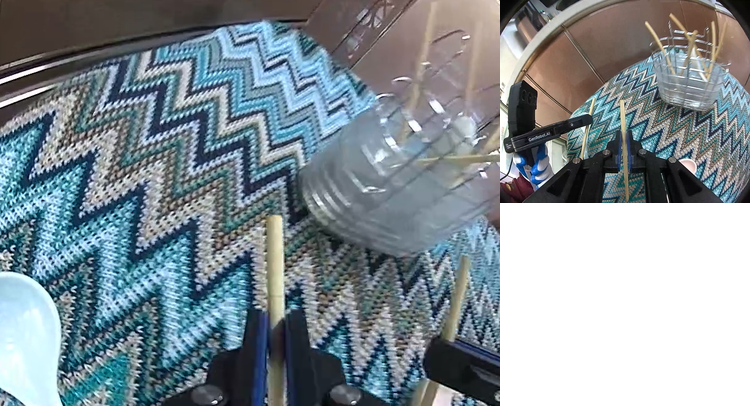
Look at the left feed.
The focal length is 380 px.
The zigzag-patterned cloth near [134, 176] has a depth from the camera of 9.2 in.
Of the surface at [436, 180] and the pale wooden chopstick near [274, 287], nearest the camera position is the pale wooden chopstick near [274, 287].
The distance between the camera and the surface at [16, 346] comes out to 5.4 in.
In this photo, of the pale blue ceramic spoon near [13, 343] and the surface at [134, 202], the one closer to the camera is the pale blue ceramic spoon near [13, 343].
The surface at [479, 22] lies at roughly 35.5 in from the camera.
The Euclidean distance from the surface at [16, 346] to the pale wooden chopstick near [274, 287] measures 4.7 in.
The depth at the surface at [95, 145] is 9.0 in.
